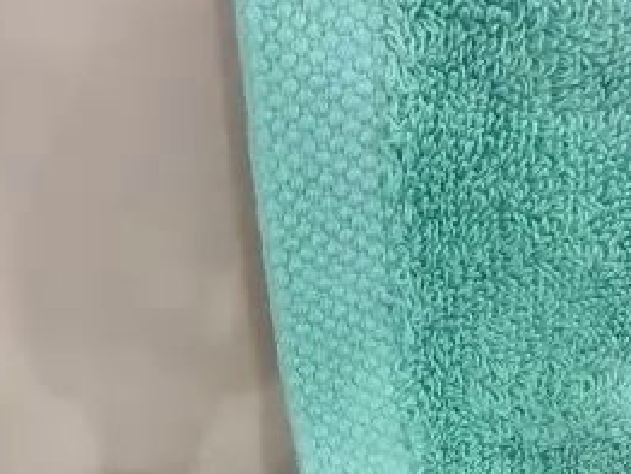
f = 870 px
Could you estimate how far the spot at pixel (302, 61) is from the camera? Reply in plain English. Close to 11.6 cm.
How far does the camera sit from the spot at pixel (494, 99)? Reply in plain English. 11.7 cm from the camera.
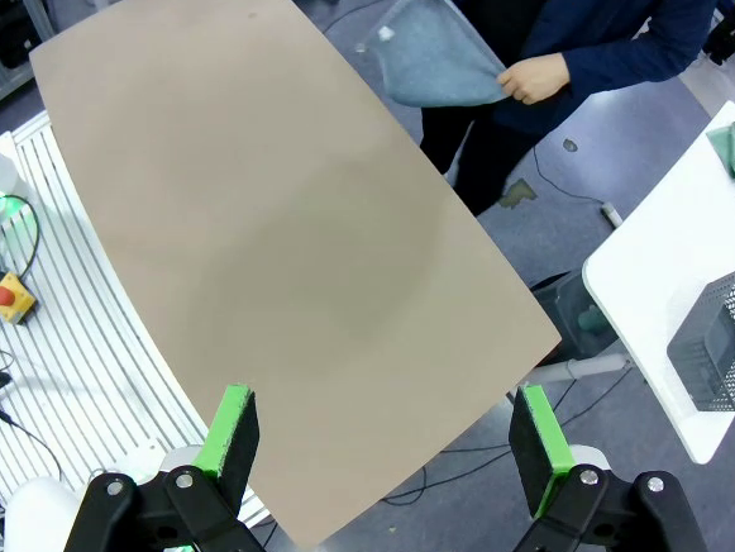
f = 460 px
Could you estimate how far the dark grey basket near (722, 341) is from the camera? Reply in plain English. Close to 91.2 cm.
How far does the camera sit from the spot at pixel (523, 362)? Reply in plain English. 78.7 cm from the camera.
